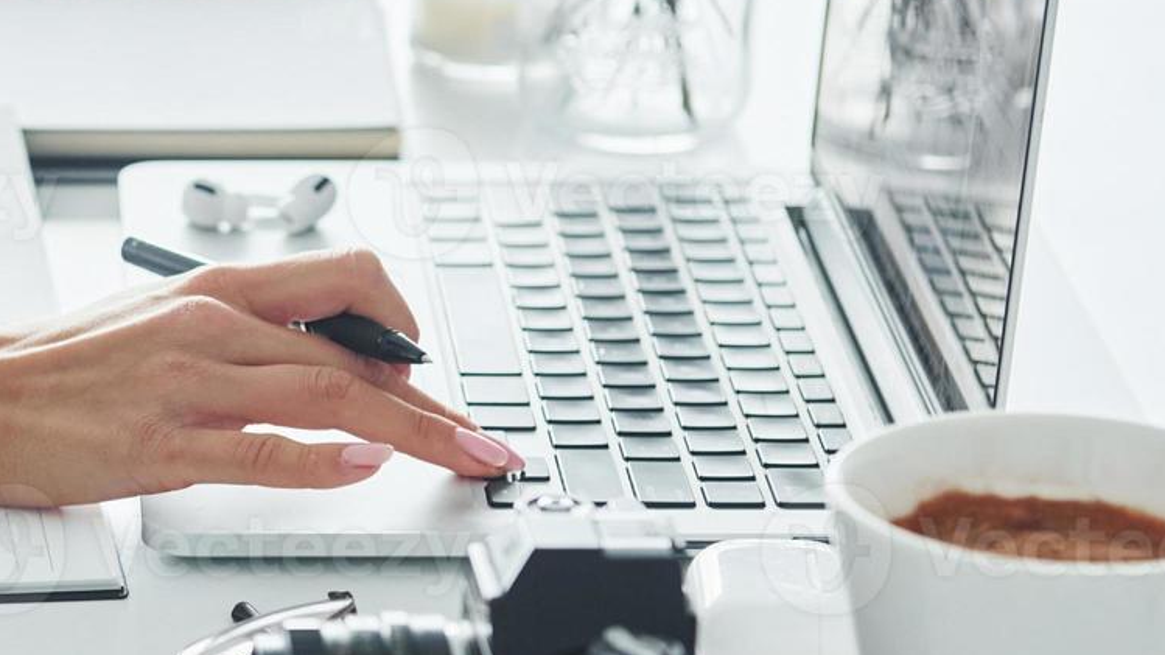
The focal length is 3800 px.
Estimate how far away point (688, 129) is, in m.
1.166
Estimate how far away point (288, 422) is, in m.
0.921
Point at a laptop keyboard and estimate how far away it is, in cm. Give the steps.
Position in the image: (636, 347)
Edge pixels: (431, 234), (832, 453)
Apparent size = √((832 − 431)² + (453 − 234)²) = 457 px
Actual size ≈ 12.1 cm
Depth = focal length × actual size ÷ apparent size = 3800 × 12.1 ÷ 457 = 100.6 cm
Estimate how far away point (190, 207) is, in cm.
108.4
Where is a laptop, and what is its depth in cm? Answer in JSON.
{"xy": [758, 263], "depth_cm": 106.2}
